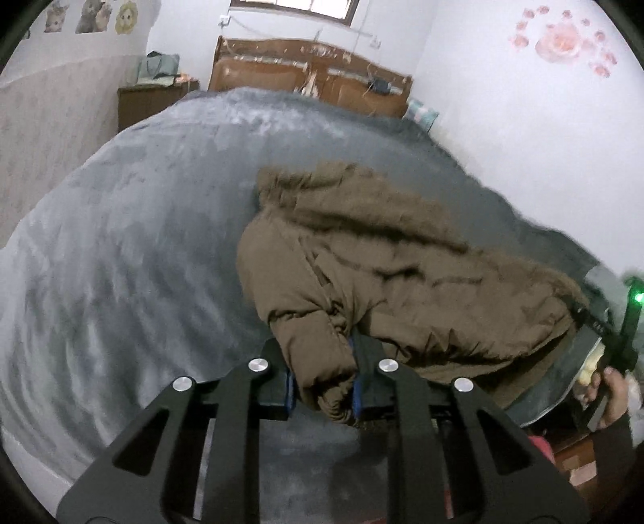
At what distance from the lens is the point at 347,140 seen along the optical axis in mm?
1055

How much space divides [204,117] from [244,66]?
1.145 m

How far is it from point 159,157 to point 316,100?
4.698 ft

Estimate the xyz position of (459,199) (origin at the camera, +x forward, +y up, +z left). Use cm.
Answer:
(86.9, 23.0, -54.9)

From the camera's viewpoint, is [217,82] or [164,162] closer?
[164,162]

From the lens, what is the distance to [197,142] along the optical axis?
60.2 cm

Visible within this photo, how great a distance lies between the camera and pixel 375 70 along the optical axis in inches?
68.03

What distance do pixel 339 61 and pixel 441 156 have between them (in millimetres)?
1218

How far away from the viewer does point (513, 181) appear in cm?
102.0

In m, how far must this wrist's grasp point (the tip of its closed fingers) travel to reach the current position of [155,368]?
0.186

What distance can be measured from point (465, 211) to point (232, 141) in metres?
0.831

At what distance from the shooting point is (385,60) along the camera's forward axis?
1.692 m

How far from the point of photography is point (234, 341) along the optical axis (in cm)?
23.4

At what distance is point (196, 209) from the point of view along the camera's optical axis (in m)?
0.375

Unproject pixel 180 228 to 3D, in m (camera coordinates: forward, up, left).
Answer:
(0.330, 0.043, 0.213)

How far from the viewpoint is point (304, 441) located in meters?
0.182

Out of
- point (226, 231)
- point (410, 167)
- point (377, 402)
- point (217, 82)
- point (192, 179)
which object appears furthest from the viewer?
point (217, 82)

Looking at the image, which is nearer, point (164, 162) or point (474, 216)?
point (164, 162)

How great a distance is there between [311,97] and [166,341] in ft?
6.163

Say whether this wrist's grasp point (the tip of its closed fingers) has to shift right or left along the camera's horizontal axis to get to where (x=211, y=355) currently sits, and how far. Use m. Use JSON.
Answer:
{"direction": "left", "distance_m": 0.110}

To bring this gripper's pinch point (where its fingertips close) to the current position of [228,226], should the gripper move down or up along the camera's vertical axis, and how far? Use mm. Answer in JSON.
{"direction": "up", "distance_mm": 83}

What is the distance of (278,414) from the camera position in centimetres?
6.8

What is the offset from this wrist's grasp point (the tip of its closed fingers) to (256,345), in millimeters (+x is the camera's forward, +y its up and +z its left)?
(108, -56, 68)

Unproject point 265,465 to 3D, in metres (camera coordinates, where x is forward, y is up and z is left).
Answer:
(0.158, -0.184, 0.050)

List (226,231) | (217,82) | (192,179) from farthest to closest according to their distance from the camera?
(217,82) > (192,179) > (226,231)

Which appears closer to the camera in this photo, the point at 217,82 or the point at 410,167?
the point at 410,167

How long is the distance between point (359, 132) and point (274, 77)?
986 mm
